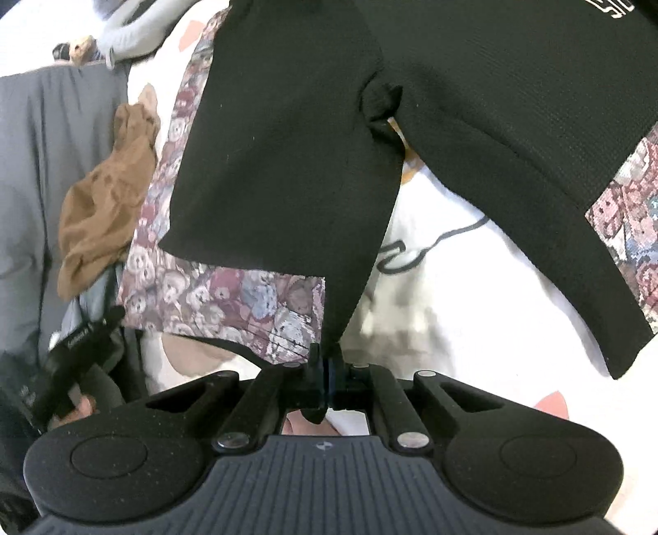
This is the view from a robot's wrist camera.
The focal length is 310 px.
(1) Give me the range from the camera to the point at <327, 488>. Tell me briefly.
Solution: Approximately 4.9 cm.
(2) At which pixel can you see a white bedsheet, and how far away, in cm?
Solution: <452, 309>, 14.9 cm
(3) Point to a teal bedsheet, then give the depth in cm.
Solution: I can't see the teal bedsheet here.
